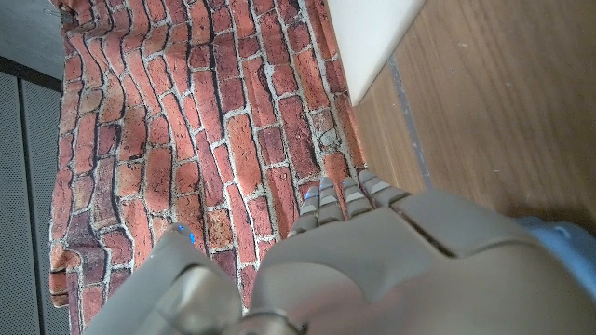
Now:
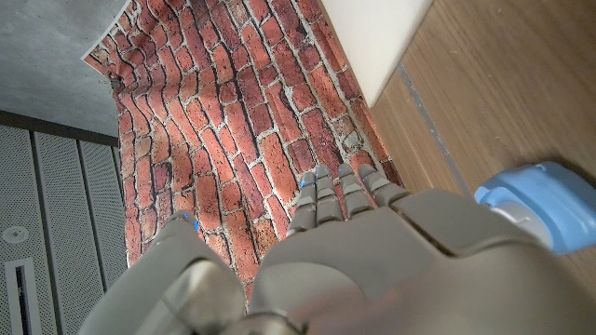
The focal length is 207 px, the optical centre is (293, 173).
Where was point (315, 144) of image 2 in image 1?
[288, 135]
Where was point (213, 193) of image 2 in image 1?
[167, 169]
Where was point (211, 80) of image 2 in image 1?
[183, 39]
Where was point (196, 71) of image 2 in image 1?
[169, 24]
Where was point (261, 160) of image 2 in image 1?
[225, 142]
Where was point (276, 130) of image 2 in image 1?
[247, 111]
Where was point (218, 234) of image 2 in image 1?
[164, 217]
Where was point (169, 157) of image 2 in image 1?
[121, 119]
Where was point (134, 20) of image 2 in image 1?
out of view
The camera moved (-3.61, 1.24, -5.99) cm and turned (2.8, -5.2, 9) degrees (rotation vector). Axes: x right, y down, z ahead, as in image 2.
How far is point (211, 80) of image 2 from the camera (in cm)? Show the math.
Match in image 1: (183, 39)
Lens distortion: small, but non-square pixels can throw off triangulation
Depth by eye ≈ 74.0 cm
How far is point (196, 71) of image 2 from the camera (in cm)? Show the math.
Match in image 1: (169, 24)
Lens distortion: small, but non-square pixels can throw off triangulation
Depth by eye ≈ 80.5 cm
